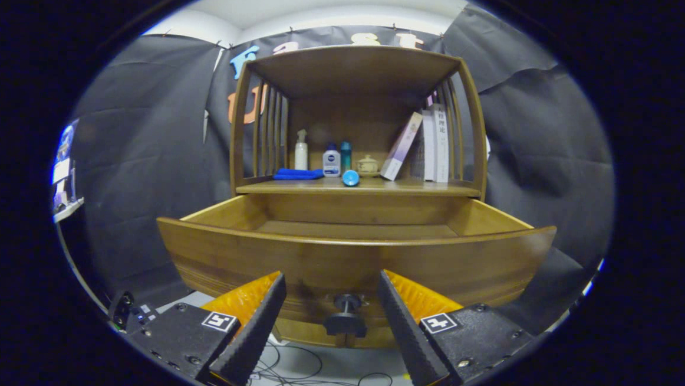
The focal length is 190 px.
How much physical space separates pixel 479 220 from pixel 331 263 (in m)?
0.301

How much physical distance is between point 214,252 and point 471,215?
0.426 metres

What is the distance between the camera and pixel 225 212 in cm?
30.1

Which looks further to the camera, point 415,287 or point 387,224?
point 387,224

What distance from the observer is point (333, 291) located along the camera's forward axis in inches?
5.82

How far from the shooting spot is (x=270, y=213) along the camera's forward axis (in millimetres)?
490

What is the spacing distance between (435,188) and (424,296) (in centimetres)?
31.0

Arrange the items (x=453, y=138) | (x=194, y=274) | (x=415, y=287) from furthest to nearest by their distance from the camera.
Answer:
(x=453, y=138) → (x=194, y=274) → (x=415, y=287)

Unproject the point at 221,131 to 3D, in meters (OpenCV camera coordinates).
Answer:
(-0.778, -0.466, 0.983)

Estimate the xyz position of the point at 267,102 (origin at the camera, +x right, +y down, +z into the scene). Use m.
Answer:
(-0.224, -0.319, 0.486)

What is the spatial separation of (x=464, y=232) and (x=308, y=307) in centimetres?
35.1

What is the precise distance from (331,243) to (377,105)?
66.2 centimetres

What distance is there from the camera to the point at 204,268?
16.0 cm

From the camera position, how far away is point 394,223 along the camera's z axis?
18.19 inches

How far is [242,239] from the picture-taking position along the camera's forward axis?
145 millimetres

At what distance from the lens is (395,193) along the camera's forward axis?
0.334 metres

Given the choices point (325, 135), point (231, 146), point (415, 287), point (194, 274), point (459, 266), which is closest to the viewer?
point (415, 287)

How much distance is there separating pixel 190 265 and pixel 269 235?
14.9cm

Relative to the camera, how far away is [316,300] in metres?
0.152

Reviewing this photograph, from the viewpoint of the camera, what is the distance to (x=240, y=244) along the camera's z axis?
146mm

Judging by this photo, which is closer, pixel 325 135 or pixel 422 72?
pixel 422 72

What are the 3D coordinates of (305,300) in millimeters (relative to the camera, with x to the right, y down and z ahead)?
(-35, 118, 153)

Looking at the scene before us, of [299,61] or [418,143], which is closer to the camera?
[299,61]
